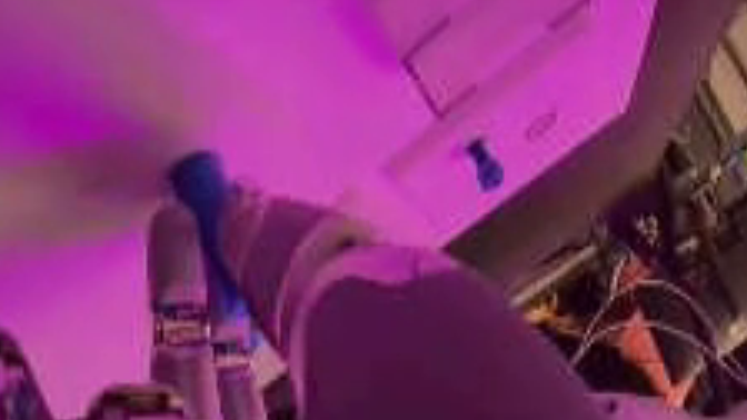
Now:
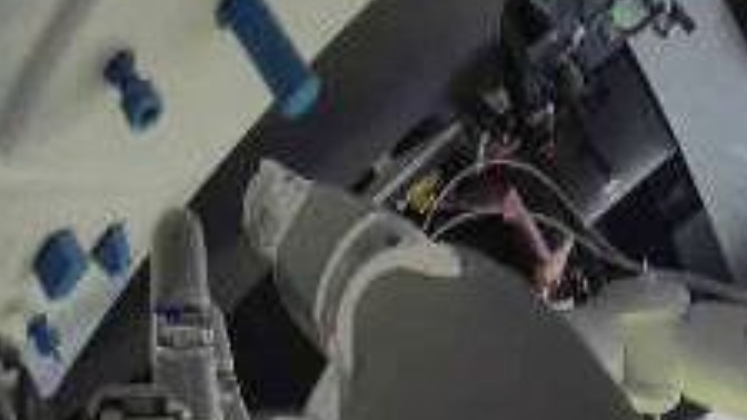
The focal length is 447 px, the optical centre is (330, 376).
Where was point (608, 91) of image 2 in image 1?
[740, 232]
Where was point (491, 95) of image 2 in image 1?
[643, 223]
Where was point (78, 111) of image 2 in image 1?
[437, 166]
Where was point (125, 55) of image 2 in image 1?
[478, 140]
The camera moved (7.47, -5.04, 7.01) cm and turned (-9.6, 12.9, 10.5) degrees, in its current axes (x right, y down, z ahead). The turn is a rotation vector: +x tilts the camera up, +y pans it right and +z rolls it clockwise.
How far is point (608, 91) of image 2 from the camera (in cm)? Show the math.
In image 1: (740, 232)
Lens distortion: too large to triangulate
Depth by eye ≈ 109.1 cm
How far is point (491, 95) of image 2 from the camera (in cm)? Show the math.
In image 1: (643, 223)
Lens distortion: too large to triangulate
Depth by eye ≈ 56.2 cm
